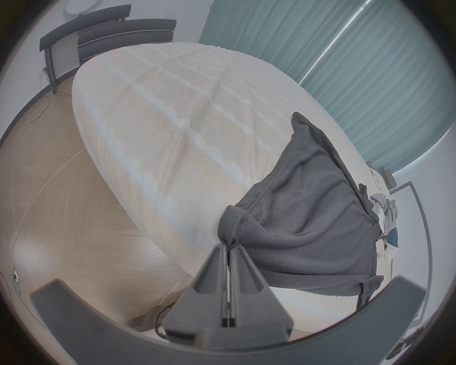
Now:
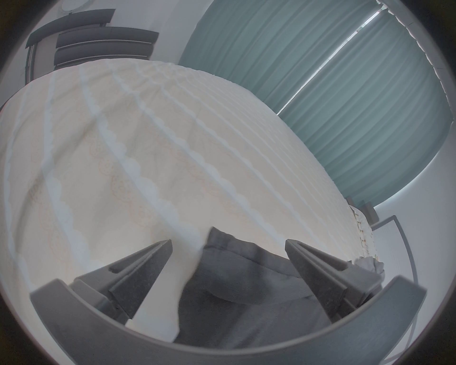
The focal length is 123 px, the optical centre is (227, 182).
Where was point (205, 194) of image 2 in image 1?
[279, 106]
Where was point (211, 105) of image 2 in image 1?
[260, 75]
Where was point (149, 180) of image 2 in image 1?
[260, 96]
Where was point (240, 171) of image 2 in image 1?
[287, 104]
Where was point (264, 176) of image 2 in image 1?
[298, 110]
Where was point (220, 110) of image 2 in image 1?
[266, 78]
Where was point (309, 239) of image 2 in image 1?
hidden
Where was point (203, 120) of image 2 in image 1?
[262, 82]
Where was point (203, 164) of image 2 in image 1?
[273, 97]
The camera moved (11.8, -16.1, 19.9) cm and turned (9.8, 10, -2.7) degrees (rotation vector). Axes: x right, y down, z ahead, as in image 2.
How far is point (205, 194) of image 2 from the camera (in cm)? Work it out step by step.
Match in image 1: (279, 106)
Lens distortion: too large to triangulate
Depth by eye ≈ 13.7 cm
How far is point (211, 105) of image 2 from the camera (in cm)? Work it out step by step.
Match in image 1: (260, 75)
Lens distortion: too large to triangulate
Depth by eye ≈ 28.5 cm
